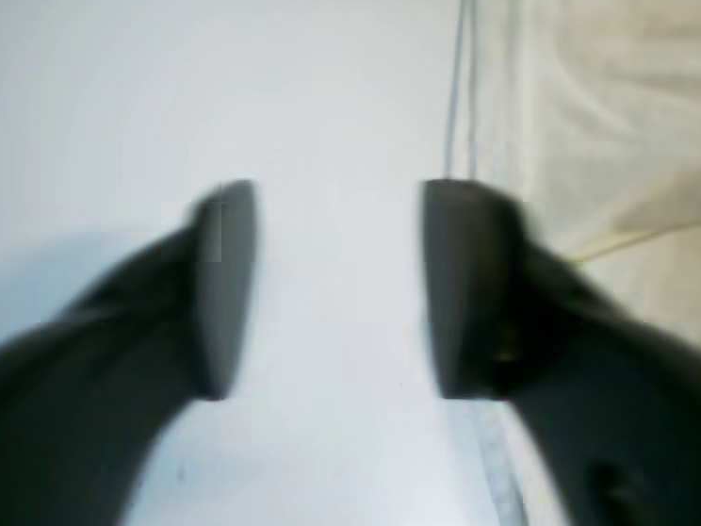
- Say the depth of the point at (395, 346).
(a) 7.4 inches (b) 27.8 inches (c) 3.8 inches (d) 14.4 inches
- a
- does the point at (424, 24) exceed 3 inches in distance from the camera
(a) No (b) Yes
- b
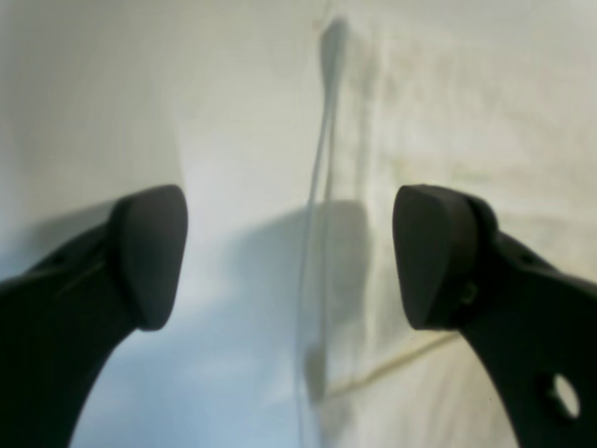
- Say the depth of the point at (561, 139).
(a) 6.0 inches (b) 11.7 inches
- a
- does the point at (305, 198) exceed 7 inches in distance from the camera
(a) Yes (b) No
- b
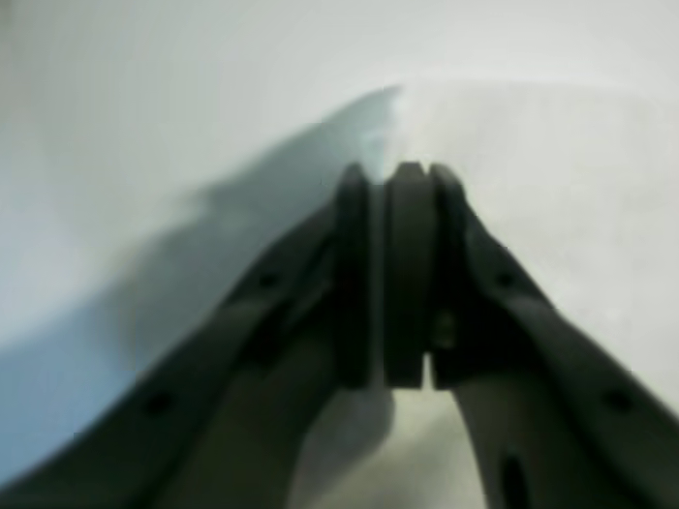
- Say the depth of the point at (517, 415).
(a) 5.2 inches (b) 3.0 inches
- b
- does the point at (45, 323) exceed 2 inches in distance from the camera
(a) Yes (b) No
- a
